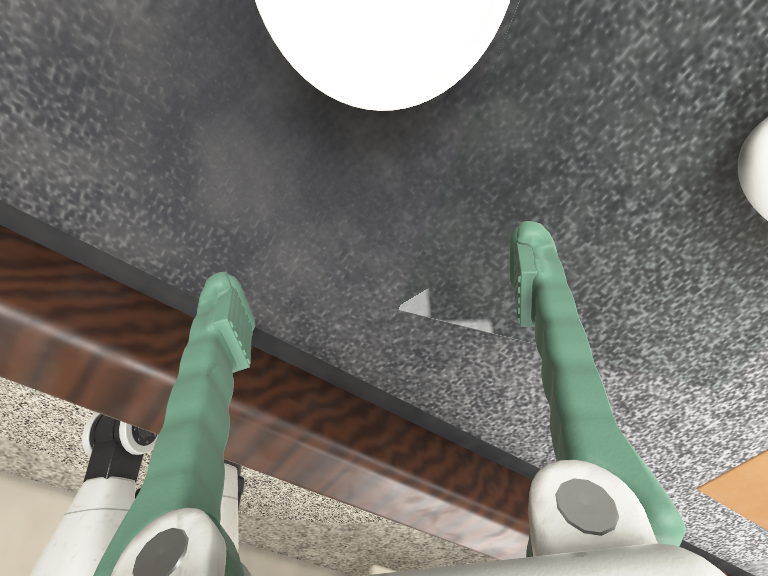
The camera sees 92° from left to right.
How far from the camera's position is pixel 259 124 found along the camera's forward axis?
209 millimetres

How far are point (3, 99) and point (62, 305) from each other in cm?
11.6

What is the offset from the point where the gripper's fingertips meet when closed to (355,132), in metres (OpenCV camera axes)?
(-0.013, -0.084, 0.036)

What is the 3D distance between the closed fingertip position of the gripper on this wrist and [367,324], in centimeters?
11.0

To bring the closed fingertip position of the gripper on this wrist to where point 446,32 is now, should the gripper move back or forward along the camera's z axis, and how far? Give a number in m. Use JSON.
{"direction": "back", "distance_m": 0.025}

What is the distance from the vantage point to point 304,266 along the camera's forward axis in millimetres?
255

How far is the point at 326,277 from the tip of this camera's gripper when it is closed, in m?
0.091

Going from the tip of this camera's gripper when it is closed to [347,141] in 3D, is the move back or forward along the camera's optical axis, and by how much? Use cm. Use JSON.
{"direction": "forward", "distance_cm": 3.8}

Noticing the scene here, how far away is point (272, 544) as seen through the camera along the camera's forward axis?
188.6cm

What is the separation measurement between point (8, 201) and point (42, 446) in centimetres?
181.7

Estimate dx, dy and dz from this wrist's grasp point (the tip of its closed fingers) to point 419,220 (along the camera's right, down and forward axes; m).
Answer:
(0.027, -0.039, 0.064)

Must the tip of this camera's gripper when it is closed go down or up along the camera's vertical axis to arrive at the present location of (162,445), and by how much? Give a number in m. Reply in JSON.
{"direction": "down", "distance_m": 0.045}

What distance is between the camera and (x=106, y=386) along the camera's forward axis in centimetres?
22.9

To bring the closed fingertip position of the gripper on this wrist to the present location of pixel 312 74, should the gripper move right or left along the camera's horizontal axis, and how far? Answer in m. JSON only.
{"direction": "left", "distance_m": 0.027}

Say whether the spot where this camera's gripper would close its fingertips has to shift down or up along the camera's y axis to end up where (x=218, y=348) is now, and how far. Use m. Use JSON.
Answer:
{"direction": "down", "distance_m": 0.027}

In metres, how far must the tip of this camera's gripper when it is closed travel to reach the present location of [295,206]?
0.090

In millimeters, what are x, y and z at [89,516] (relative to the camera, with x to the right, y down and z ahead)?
(-456, 354, 570)

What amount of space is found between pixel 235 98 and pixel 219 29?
31 mm

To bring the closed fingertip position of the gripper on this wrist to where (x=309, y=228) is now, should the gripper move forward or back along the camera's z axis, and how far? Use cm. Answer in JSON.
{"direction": "forward", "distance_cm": 6.4}

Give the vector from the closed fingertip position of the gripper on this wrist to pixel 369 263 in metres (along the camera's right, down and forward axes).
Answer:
(-0.006, -0.012, 0.078)
